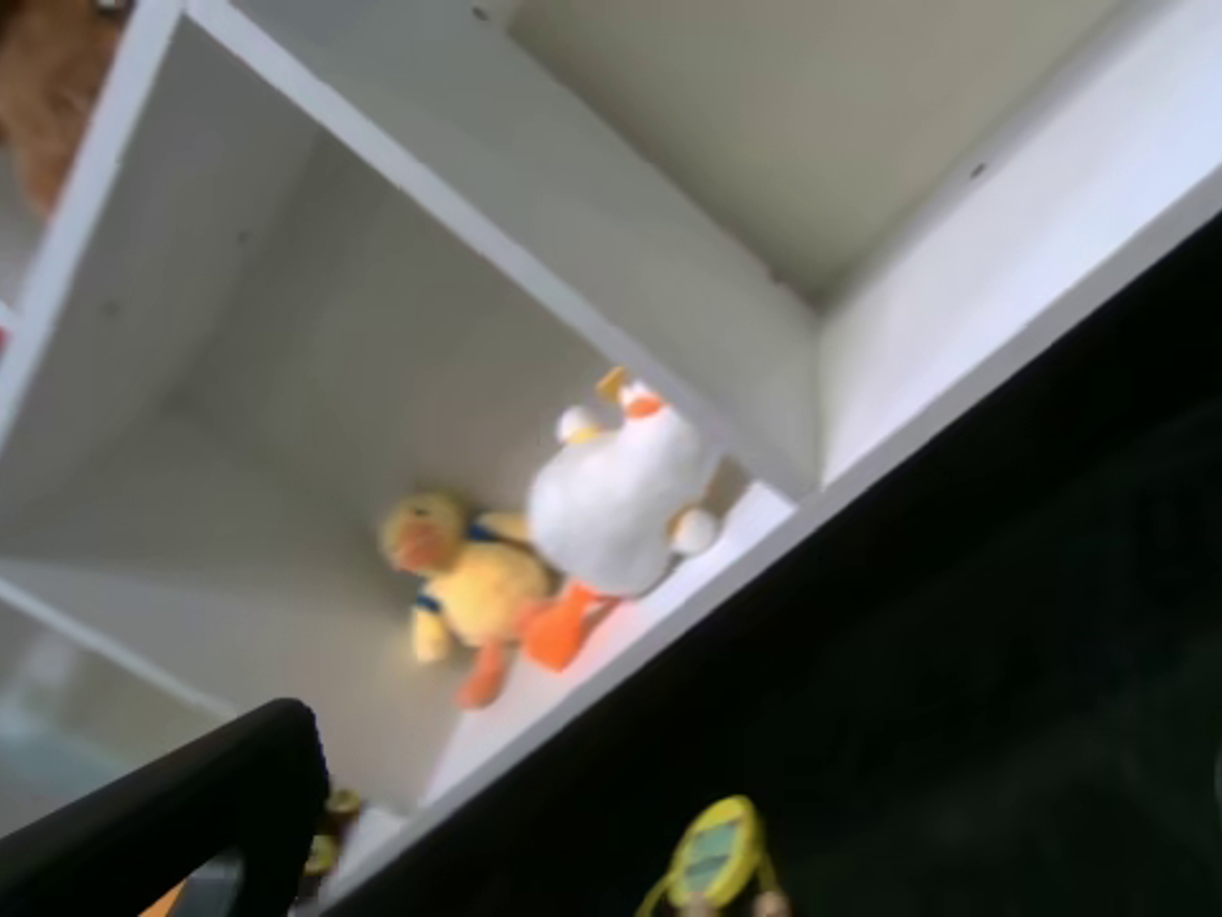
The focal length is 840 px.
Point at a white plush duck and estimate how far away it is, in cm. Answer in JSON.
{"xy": [614, 513], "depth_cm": 36.6}
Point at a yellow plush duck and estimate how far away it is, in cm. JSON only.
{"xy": [484, 589], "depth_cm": 49.9}
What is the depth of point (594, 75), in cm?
43.5
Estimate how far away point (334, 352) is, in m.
0.499
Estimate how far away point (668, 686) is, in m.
0.536
